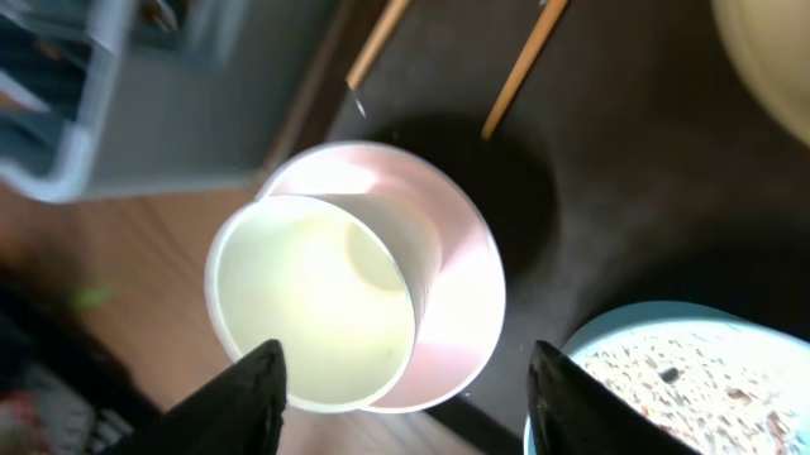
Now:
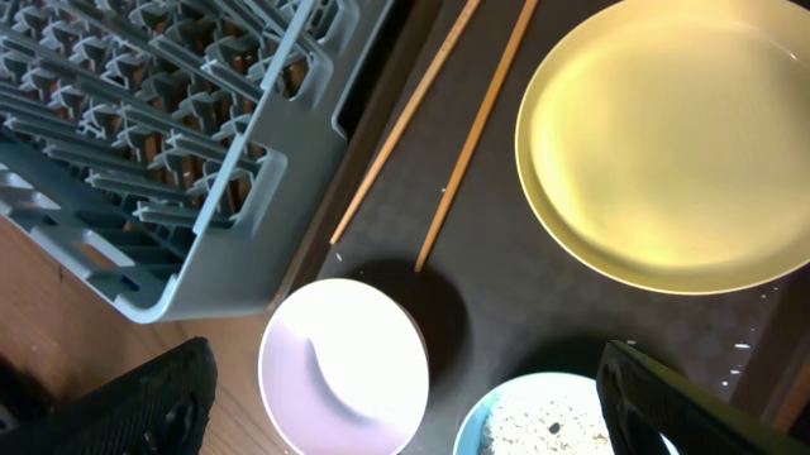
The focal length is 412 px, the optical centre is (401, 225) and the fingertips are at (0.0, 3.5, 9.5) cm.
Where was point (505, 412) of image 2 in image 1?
[600, 348]
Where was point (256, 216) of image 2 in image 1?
[222, 21]
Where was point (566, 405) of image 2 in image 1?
[692, 346]
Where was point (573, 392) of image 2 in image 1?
[706, 330]
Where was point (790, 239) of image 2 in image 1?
out of view
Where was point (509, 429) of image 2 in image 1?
[598, 367]
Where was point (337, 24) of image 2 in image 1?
out of view
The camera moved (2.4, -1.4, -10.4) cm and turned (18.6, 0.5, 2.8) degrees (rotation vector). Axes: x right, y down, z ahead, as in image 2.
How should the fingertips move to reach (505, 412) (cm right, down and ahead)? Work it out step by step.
In image 1: (600, 348)
Lens distortion: small
With the camera's turn undone = (600, 348) rotated by (-18.6, -0.5, -2.8) degrees = (639, 502)
Disparity in x = 639 − 505 = 134 px
Pixels from centre = 639 − 401 = 238 px
Depth = (focal length × move right − pixels from centre × move ahead) ÷ disparity = (412 × 2.4 − 238 × (-10.4)) ÷ 134 = (988.8 − (-2475.2)) ÷ 134 = 3464 ÷ 134 = 25.9 cm
Right of the camera ≈ 6.6 cm
Down from the camera ≈ 11.9 cm
From the fingertips = (right, down, depth) − fingertips = (6.6, 11.9, 25.9) − (0.0, 3.5, 9.5) = (6.6, 8.4, 16.4) cm
Would closing now pinch that exact spot? no
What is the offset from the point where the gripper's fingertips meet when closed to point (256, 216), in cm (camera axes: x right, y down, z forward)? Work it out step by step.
In image 1: (222, 21)
Lens distortion: small
With the camera's turn undone = (222, 21) rotated by (-18.6, -0.5, -2.8) degrees = (229, 176)
Disparity in y = 176 − 216 = -40 px
Pixels from centre = 176 − 225 = -49 px
Depth = (focal length × move down − pixels from centre × move ahead) ÷ disparity = (412 × (-1.4) − (-49) × (-10.4)) ÷ (-40) = (-576.8 − 509.6) ÷ (-40) = -1086.4 ÷ (-40) = 27.2 cm
Right of the camera = (x − centre x) × depth ÷ focal length = (256 − 401) × 27.2 ÷ 412 = -9.6 cm
Down from the camera = (y − centre y) × depth ÷ focal length = (216 − 225) × 27.2 ÷ 412 = -0.6 cm
From the fingertips = (right, down, depth) − fingertips = (-9.6, -0.6, 27.2) − (0.0, 3.5, 9.5) = (-9.6, -4.1, 17.7) cm
Would closing now pinch that exact spot? no
